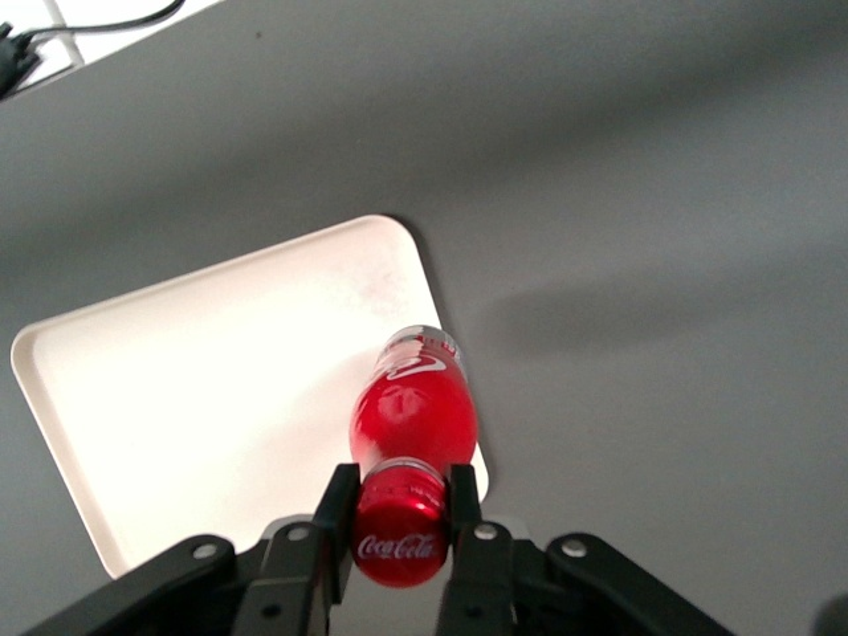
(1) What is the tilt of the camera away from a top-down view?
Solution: 12 degrees
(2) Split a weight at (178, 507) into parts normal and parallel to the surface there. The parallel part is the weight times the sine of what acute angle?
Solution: 1 degree
